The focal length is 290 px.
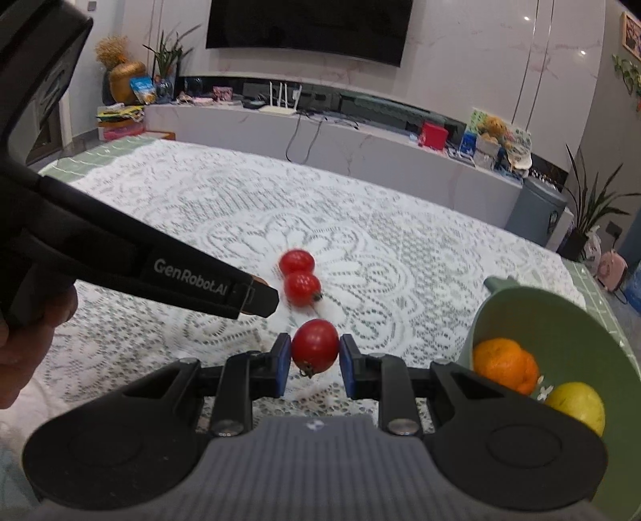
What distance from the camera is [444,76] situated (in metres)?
1.29

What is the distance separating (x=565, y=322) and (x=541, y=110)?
5.787ft

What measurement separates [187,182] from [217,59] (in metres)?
1.78

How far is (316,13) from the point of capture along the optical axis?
3.930ft

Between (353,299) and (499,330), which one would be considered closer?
(499,330)

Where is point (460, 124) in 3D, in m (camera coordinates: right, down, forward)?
(0.837, -0.839, 1.448)

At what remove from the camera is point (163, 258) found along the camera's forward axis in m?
0.08

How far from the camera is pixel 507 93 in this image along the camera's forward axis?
1.21 m

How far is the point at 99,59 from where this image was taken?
4.777 ft

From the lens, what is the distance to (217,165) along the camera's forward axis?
0.49 meters

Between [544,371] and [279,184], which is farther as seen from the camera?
[279,184]

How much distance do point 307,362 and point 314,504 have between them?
9.9 cm

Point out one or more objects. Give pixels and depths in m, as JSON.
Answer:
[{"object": "green plastic bowl", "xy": [561, 320], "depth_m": 0.187}, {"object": "round red tomato", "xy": [315, 346], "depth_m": 0.136}]

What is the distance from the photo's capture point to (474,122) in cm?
137.0

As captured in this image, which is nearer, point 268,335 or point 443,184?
point 268,335

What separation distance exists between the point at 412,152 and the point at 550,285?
1.20 meters

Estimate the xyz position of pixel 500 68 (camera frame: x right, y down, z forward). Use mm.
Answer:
(1026, -1114, 1143)

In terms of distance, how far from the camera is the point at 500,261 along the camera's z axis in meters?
0.38
